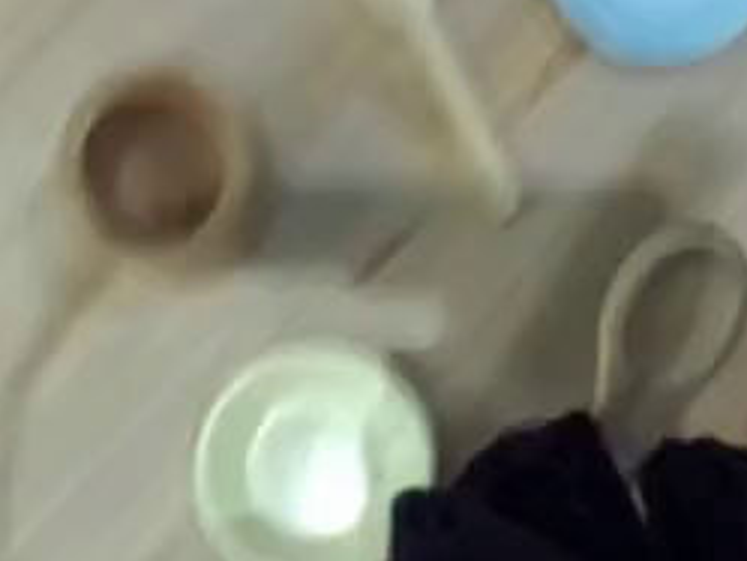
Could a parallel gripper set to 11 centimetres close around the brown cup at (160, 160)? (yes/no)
Yes
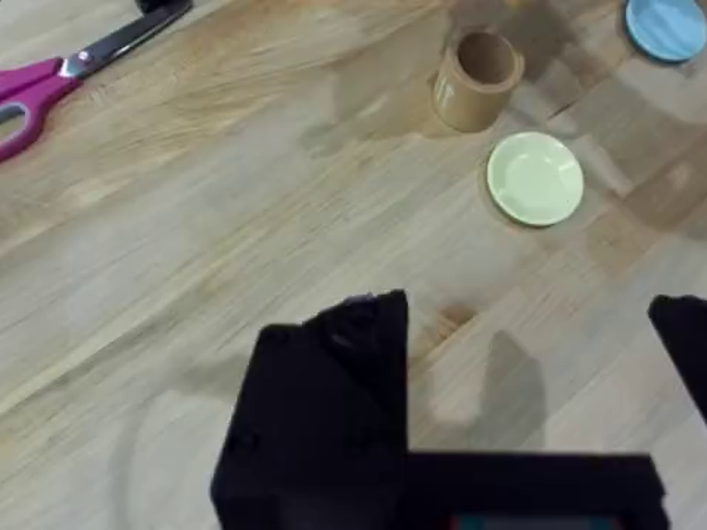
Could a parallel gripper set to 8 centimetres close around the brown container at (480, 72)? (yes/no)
Yes
